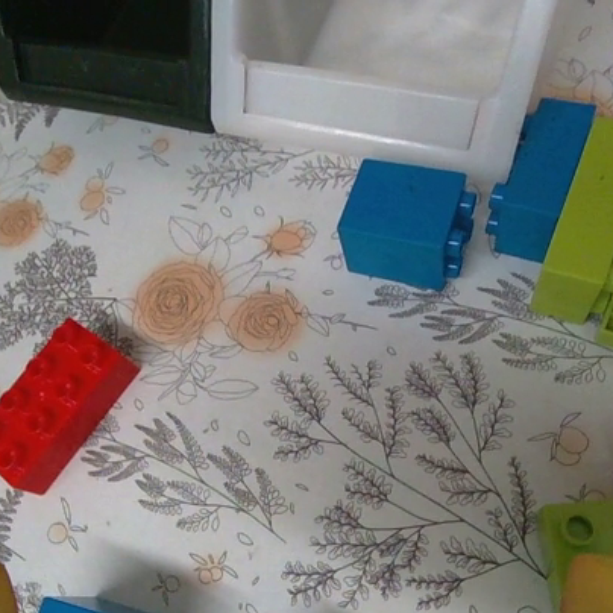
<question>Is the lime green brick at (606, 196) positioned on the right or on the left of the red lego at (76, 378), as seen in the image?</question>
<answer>Right</answer>
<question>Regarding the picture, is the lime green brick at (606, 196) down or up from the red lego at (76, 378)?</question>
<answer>Up</answer>
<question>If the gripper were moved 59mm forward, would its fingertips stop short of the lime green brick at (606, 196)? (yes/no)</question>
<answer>Yes</answer>
